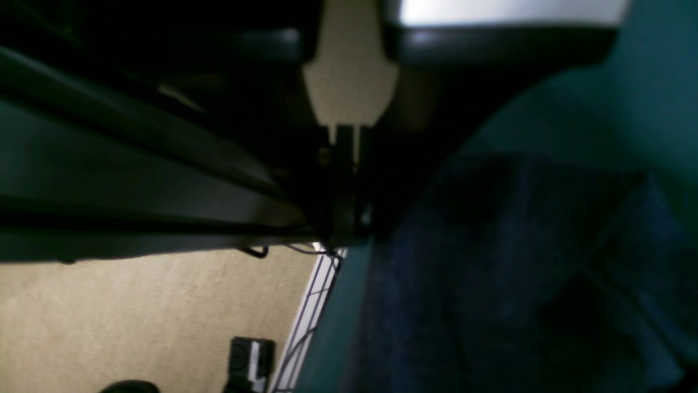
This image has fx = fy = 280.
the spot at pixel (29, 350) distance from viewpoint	907 mm.
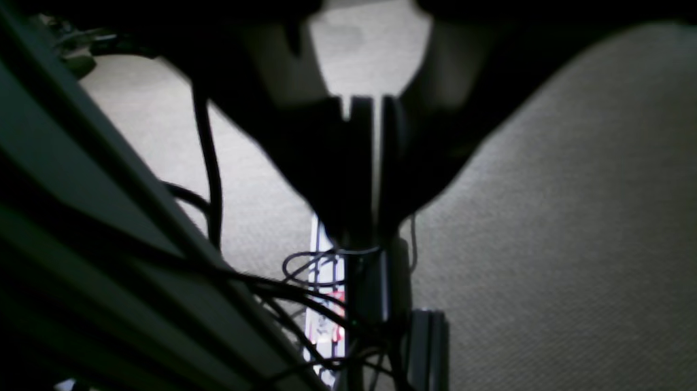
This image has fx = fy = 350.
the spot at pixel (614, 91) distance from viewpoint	865 mm.
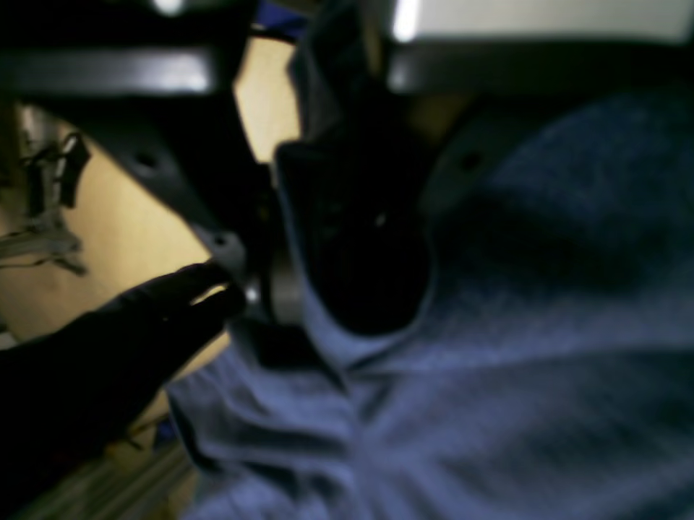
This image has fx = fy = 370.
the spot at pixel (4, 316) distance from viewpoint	2565 mm.
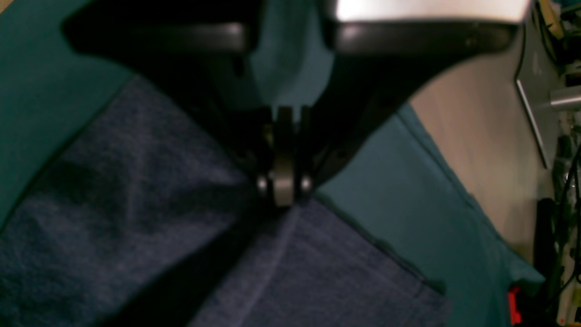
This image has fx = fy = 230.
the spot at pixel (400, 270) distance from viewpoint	241 mm.
